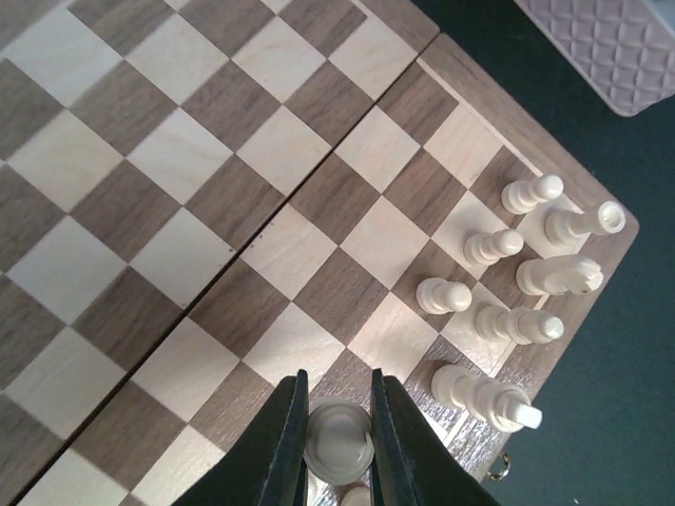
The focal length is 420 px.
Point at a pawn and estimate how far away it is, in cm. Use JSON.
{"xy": [521, 195], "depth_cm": 18.6}
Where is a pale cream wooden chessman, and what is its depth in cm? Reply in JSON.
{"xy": [502, 405], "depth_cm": 13.2}
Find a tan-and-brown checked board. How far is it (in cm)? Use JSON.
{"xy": [317, 297], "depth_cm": 17.3}
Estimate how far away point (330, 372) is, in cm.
17.1
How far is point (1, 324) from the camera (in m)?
0.15
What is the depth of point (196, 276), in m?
0.16
